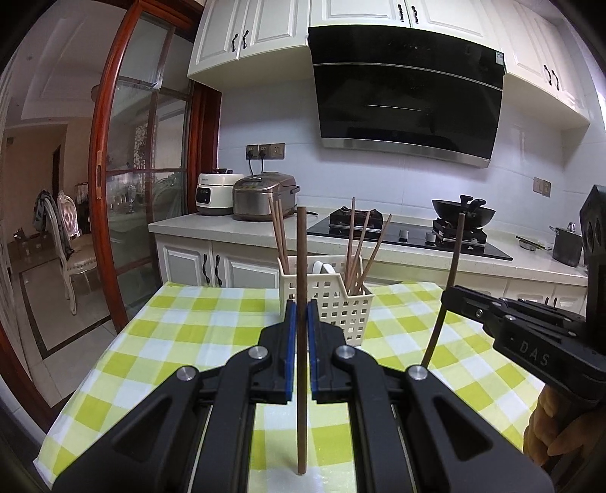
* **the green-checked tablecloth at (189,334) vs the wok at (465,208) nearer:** green-checked tablecloth
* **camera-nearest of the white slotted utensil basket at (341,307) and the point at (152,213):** white slotted utensil basket at (341,307)
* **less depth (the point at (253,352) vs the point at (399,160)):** point at (253,352)
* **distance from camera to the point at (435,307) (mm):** 507
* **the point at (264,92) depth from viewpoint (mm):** 1195
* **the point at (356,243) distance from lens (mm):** 712
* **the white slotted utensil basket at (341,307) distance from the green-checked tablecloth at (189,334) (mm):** 284
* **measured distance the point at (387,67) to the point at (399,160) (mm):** 504
